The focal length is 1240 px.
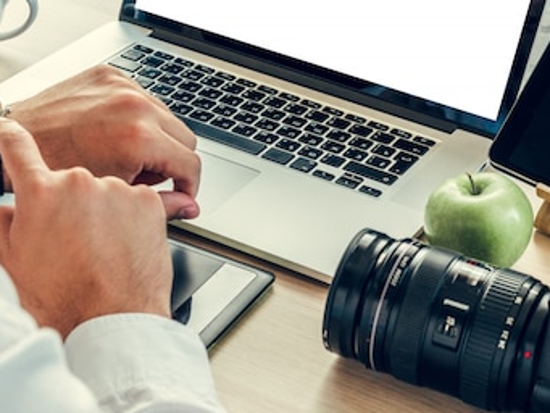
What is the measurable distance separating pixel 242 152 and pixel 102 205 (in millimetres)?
301

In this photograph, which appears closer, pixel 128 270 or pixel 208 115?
pixel 128 270

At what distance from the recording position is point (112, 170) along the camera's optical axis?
1035 millimetres

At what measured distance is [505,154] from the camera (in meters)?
1.01

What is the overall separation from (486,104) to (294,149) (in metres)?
0.18

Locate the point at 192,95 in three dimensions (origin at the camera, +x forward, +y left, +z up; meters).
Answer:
(1.21, 0.08, 0.11)

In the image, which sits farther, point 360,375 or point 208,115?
point 208,115

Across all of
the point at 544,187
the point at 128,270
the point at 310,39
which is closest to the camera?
the point at 128,270

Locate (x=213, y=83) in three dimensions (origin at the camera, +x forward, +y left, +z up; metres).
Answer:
(1.23, 0.06, 0.12)

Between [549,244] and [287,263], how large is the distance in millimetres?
234

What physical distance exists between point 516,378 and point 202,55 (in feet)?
1.81

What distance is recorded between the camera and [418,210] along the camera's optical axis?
1.07 meters

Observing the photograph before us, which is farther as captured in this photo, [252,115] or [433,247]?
[252,115]

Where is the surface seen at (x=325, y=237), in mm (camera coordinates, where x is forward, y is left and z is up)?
(1030, -41, -26)

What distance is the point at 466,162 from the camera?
45.2 inches

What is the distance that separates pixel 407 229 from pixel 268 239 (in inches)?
4.6

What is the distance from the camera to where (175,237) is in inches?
40.9

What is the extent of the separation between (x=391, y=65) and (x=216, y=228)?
0.27 m

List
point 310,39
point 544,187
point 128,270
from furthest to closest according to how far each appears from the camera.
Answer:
point 310,39 → point 544,187 → point 128,270

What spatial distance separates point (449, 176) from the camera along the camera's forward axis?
1.12 meters

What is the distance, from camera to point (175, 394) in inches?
29.4

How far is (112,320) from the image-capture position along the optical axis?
0.79 metres

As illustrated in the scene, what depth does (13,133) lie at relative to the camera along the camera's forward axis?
0.91m
